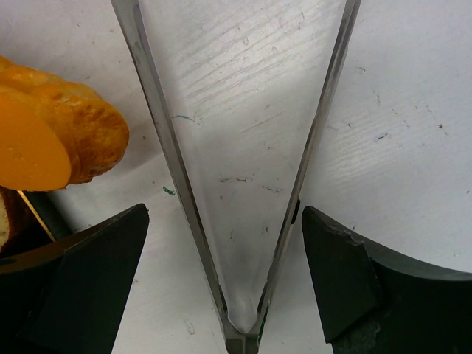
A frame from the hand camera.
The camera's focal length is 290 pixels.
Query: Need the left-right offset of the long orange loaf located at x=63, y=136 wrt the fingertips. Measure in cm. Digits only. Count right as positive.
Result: -5.7
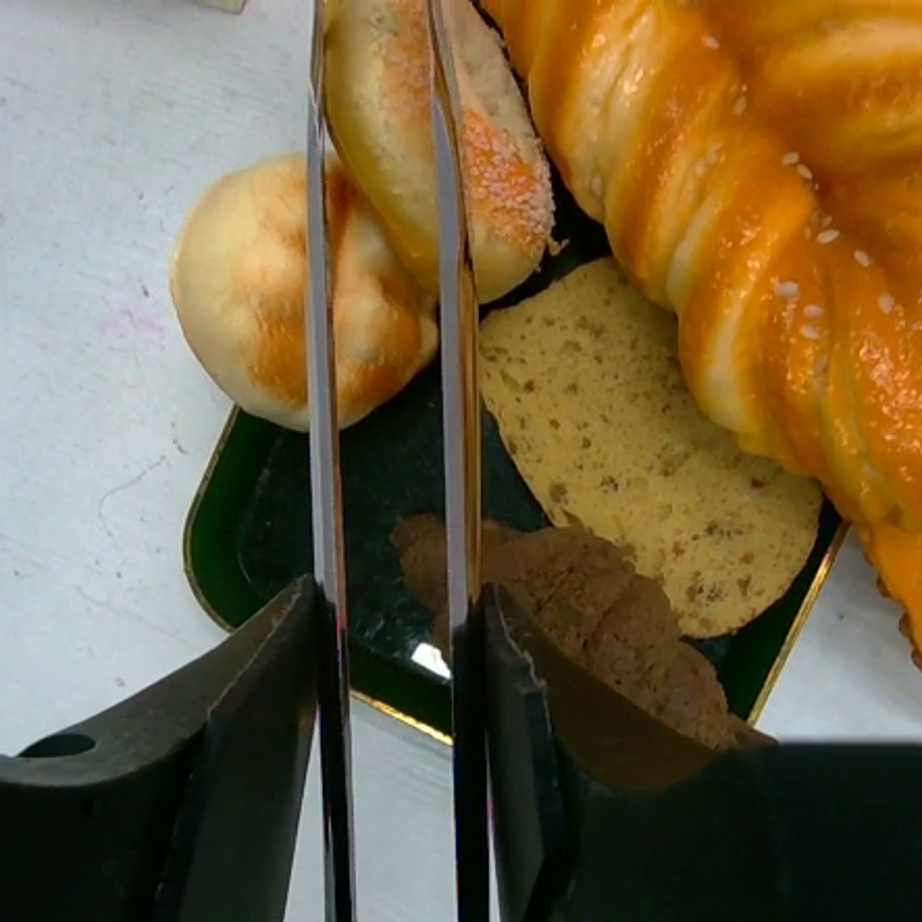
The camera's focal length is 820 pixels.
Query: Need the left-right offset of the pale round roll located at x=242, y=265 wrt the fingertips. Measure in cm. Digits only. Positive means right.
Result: -4.1
